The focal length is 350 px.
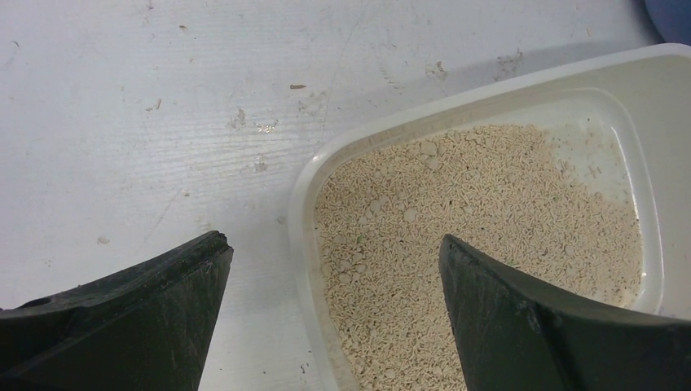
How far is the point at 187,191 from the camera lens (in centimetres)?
27.8

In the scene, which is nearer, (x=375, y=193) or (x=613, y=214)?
(x=375, y=193)

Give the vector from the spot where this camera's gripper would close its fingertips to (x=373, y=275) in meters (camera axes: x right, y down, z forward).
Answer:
(0.030, 0.046, 0.143)

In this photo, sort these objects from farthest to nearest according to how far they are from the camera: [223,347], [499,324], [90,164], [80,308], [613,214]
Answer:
1. [613,214]
2. [223,347]
3. [90,164]
4. [499,324]
5. [80,308]

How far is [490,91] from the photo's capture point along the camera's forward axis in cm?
23.2

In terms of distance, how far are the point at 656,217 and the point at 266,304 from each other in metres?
0.378

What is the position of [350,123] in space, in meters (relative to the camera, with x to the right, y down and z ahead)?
(0.006, -0.064, 0.297)

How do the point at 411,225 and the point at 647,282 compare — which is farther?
the point at 647,282

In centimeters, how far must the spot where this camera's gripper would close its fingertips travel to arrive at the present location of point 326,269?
14.2

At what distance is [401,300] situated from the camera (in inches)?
11.89

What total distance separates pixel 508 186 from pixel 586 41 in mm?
163

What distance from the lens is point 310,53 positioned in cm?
28.9

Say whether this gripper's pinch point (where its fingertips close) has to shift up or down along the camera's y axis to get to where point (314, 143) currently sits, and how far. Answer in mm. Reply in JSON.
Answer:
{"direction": "up", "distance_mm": 63}

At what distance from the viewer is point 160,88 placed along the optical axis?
27.1 cm

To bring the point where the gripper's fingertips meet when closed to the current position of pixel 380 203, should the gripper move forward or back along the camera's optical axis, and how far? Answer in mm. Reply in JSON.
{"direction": "forward", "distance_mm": 144}

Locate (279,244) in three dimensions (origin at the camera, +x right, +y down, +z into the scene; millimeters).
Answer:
(-53, 37, 293)

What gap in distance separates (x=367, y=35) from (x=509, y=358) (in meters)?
0.276

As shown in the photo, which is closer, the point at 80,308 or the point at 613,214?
the point at 80,308

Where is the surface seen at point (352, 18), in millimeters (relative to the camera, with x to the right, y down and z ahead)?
(7, -152, 293)

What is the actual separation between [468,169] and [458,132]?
0.109ft

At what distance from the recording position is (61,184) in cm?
26.2

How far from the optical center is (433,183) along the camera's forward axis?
0.303 m

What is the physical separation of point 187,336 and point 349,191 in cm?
19.0

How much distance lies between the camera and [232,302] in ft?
0.948

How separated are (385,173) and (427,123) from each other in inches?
2.16

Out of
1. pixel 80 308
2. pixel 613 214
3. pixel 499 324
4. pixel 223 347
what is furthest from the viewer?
pixel 613 214

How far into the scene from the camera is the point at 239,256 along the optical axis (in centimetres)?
28.8
